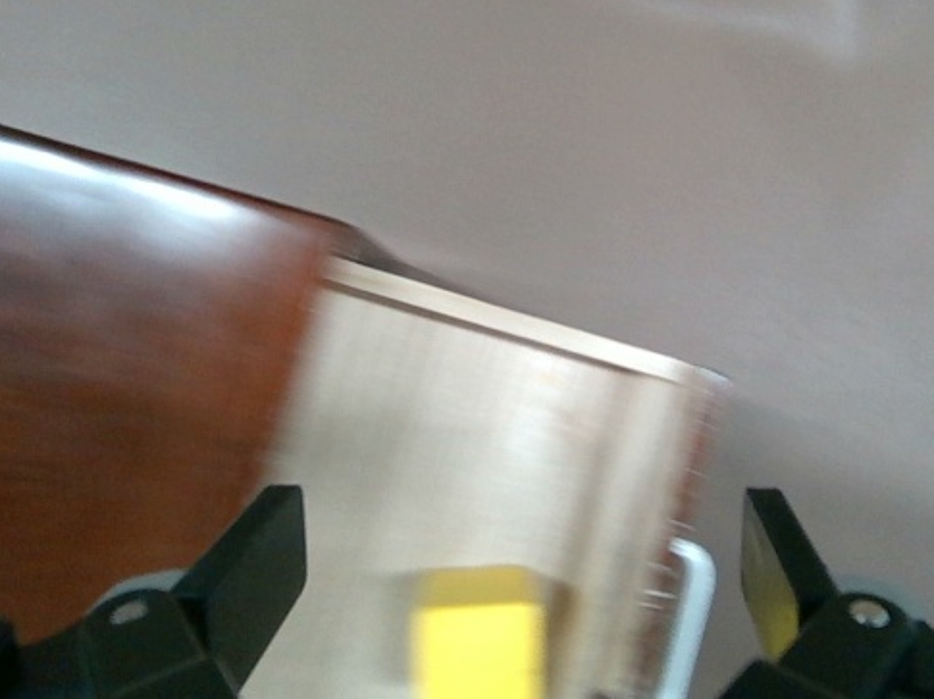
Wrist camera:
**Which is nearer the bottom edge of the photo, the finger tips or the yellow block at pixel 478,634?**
The yellow block at pixel 478,634

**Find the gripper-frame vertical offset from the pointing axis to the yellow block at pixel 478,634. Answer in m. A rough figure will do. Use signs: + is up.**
-0.12

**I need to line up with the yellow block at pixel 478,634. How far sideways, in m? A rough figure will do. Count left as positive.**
+0.03

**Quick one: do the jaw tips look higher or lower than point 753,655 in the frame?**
Higher

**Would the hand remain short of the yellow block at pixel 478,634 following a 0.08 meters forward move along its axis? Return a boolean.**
True

